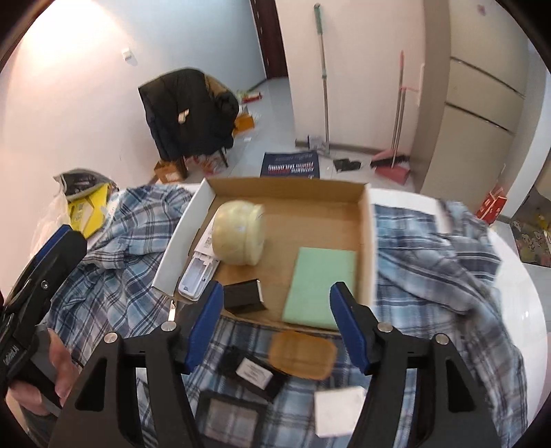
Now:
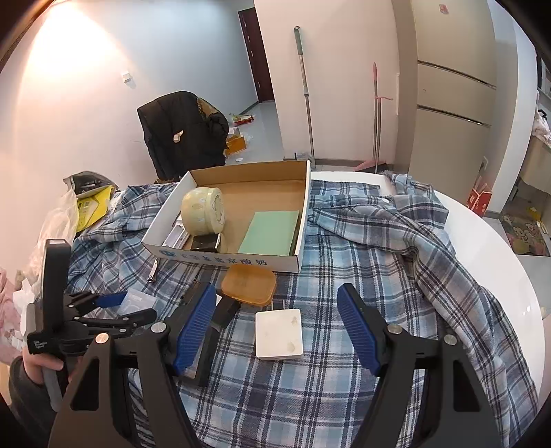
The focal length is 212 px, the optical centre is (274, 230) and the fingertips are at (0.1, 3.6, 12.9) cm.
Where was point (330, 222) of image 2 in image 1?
[390, 269]
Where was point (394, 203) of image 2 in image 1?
[453, 246]
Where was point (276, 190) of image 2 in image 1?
[322, 214]
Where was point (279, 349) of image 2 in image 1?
[341, 428]
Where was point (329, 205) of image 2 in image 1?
[387, 245]
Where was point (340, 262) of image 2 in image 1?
[400, 322]
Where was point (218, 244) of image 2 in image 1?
[262, 296]
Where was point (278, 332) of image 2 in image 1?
[341, 413]
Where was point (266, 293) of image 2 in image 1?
[323, 366]
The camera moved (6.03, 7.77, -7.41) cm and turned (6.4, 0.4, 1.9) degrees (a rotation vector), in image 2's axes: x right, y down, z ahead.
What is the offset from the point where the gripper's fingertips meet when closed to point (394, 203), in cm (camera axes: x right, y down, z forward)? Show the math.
Same point in image 1: (453, 246)
Lens distortion: too large to triangulate
Estimated depth ~ 28.2 cm
Right of the camera ~ 18.2 cm
Down from the camera ~ -4.0 cm
From the fingertips = (right, down, depth) - fingertips = (18.2, -4.0, 28.2) - (0.1, 3.6, 12.9) = (18.1, -7.6, 15.3) cm
If I closed now, would that point be between the fingertips? no
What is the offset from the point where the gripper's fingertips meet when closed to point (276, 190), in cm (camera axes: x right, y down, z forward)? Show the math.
Same point in image 1: (322, 214)
Lens distortion: small
With the camera's turn undone = (322, 214) rotated by (-6.4, -0.4, -1.9) degrees = (320, 236)
Disparity in y = 236 - 190 = 46 px
Pixels from centre = 236 - 230 = 6 px
Depth = (focal length * move down - pixels from centre * move ahead) / disparity = (212 * 7.77 - 6 * (-7.41)) / 46 = (1647.24 - (-44.46)) / 46 = 1691.7 / 46 = 36.8 cm
Right of the camera = (x - centre x) * depth / focal length = (276 - 274) * 36.8 / 212 = 0.3 cm
Down from the camera = (y - centre y) * depth / focal length = (190 - 230) * 36.8 / 212 = -6.9 cm
From the fingertips = (right, down, depth) - fingertips = (0.3, -6.9, 36.8) - (0.1, 3.6, 12.9) = (0.2, -10.5, 23.9) cm
If I closed now, would that point be between the fingertips? no
